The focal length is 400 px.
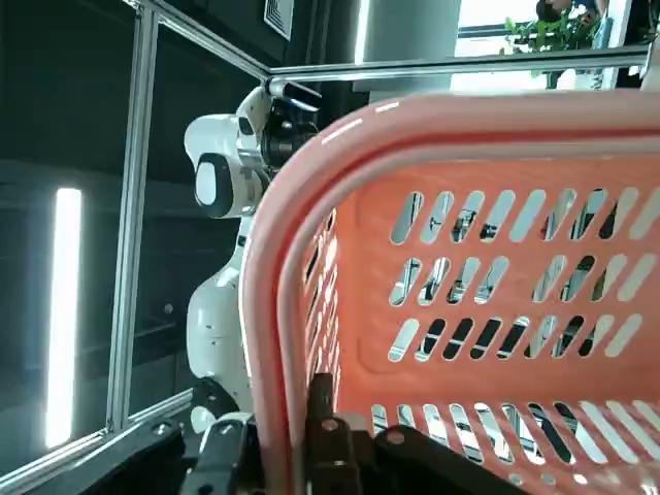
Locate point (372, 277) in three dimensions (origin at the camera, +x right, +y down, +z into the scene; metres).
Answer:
(0.027, 0.018, 0.258)

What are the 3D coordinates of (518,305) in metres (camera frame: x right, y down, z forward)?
(0.122, 0.037, 0.259)

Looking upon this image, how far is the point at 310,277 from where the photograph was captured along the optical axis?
15.0 cm

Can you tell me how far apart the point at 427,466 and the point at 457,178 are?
7.08 inches

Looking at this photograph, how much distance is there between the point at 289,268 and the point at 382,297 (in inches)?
6.82

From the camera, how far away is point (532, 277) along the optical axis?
25.3 cm

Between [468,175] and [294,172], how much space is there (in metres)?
0.171

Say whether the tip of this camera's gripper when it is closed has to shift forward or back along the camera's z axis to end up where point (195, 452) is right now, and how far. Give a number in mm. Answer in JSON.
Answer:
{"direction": "back", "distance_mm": 58}

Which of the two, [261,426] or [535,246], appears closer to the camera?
[261,426]

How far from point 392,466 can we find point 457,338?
193 millimetres

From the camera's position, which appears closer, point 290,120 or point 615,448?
point 615,448

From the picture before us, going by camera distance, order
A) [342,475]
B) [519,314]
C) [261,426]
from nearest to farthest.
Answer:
[342,475] → [261,426] → [519,314]

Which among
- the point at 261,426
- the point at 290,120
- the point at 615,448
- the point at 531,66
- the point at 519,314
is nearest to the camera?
the point at 261,426

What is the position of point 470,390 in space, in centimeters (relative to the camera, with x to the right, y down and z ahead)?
(9.3, 9.4, 26.4)

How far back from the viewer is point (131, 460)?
0.303ft

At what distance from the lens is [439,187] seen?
240 mm

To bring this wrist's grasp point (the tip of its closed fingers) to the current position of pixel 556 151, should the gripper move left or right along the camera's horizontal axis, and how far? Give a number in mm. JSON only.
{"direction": "right", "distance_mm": 59}

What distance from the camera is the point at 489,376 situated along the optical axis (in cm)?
26.6

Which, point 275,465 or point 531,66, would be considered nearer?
point 275,465

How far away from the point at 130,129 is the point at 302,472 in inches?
42.85

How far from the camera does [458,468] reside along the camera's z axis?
91mm

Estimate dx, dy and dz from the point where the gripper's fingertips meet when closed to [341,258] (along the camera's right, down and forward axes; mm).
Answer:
(15, -49, 88)

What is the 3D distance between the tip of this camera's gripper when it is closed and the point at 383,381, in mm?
123

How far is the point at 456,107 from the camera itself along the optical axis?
8.9 centimetres

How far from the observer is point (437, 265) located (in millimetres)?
258

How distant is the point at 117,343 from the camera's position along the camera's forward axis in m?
1.054
